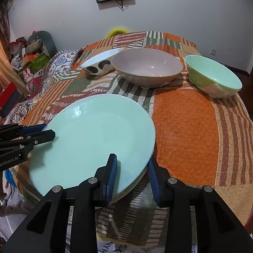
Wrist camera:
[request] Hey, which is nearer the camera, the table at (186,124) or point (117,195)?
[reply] point (117,195)
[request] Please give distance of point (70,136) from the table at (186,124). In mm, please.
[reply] 186
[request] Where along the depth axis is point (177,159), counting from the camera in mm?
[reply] 147
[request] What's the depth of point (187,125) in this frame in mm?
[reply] 169
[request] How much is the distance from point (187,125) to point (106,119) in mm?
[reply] 127
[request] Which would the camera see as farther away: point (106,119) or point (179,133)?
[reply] point (106,119)
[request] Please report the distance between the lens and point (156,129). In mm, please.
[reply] 172
